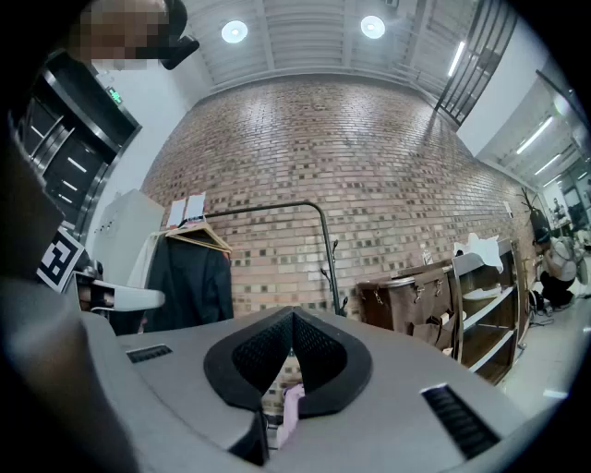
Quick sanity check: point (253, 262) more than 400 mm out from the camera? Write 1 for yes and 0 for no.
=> 1
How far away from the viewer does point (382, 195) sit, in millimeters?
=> About 1037 mm.
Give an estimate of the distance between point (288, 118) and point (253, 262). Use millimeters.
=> ~1754 mm
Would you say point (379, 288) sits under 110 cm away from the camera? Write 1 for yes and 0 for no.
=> 1
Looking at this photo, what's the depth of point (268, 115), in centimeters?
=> About 152.0 cm from the camera.
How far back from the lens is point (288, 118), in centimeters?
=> Approximately 145.9 cm.
